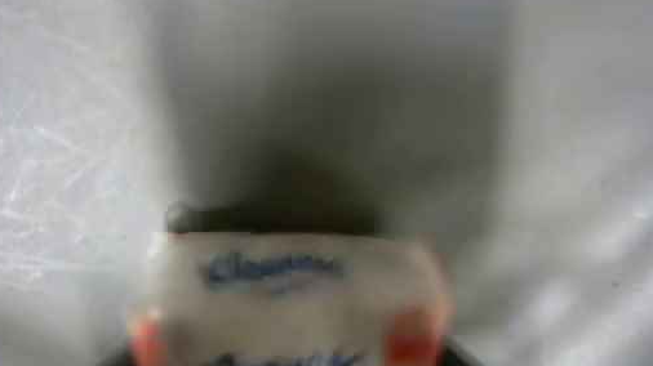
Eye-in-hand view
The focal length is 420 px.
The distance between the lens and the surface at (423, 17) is 79 mm.
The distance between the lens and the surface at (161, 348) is 63 mm.
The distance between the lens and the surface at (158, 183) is 83 mm.
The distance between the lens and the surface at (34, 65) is 71 mm.
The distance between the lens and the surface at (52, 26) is 68 mm.
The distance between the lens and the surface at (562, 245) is 102 mm.
